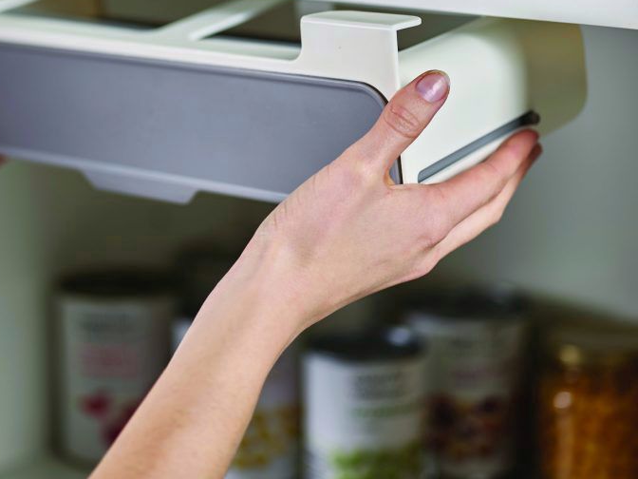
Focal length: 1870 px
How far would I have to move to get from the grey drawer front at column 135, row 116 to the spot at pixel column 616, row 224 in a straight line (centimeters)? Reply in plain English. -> The distance from the grey drawer front at column 135, row 116 to the spot at pixel column 616, row 224 is 37.5 cm.
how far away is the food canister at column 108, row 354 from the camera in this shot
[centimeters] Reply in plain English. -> The estimated depth of the food canister at column 108, row 354 from the camera is 120.2 cm.
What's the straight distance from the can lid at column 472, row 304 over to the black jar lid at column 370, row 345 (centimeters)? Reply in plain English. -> The 3D distance between the can lid at column 472, row 304 and the black jar lid at column 370, row 345 comes to 8.0 cm.
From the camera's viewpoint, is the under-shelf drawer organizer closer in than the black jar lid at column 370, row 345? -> yep
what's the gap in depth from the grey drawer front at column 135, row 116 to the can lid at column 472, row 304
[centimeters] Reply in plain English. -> The can lid at column 472, row 304 is farther from the camera than the grey drawer front at column 135, row 116 by 28.2 cm.
